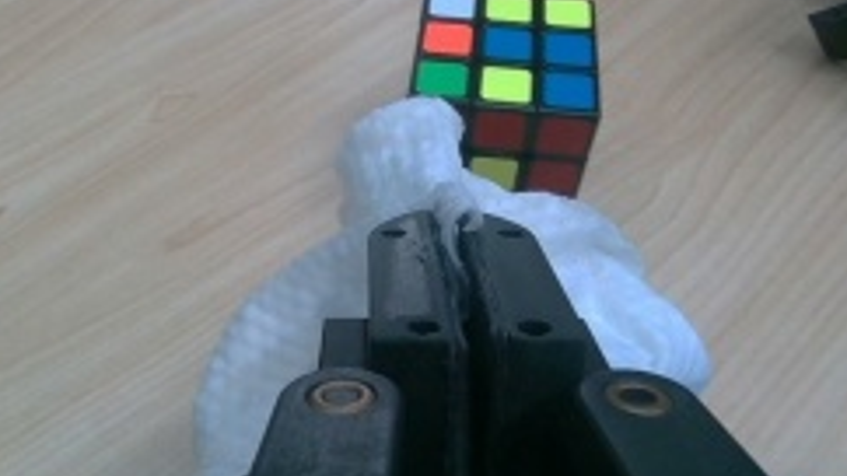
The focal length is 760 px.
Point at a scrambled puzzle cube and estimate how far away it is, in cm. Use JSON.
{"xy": [505, 50], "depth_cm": 23.1}
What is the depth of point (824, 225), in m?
0.266
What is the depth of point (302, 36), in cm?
32.3
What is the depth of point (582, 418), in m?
0.070
